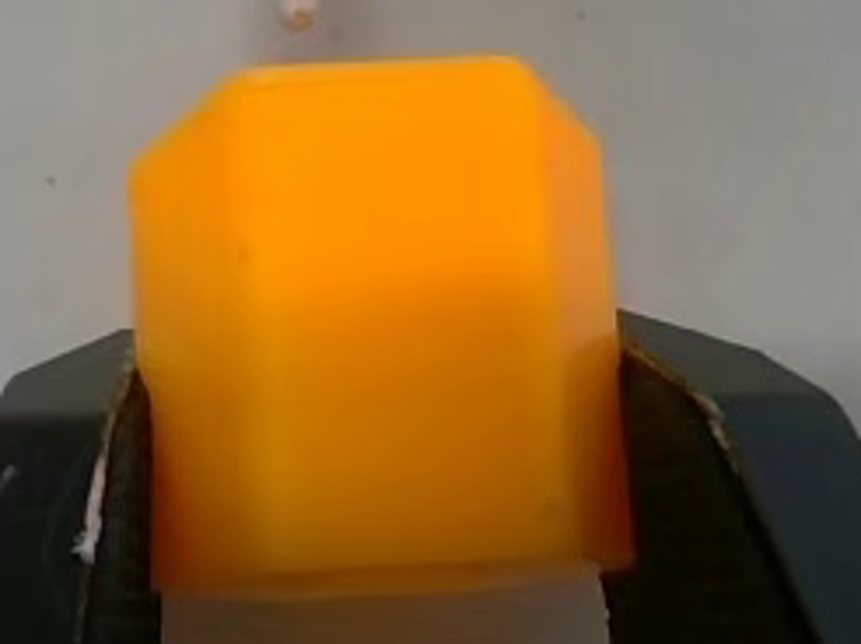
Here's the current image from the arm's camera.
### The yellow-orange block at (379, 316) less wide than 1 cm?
no

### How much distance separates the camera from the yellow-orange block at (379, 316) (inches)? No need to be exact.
3

